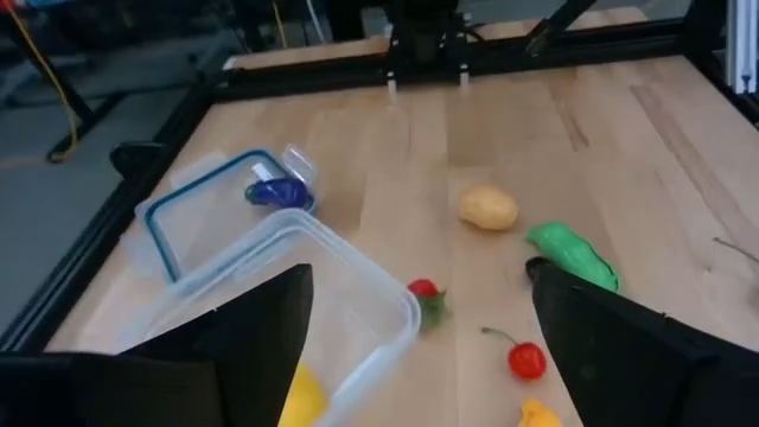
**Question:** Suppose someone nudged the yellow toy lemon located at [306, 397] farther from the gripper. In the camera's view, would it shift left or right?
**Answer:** left

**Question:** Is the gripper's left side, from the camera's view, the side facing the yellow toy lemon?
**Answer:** yes

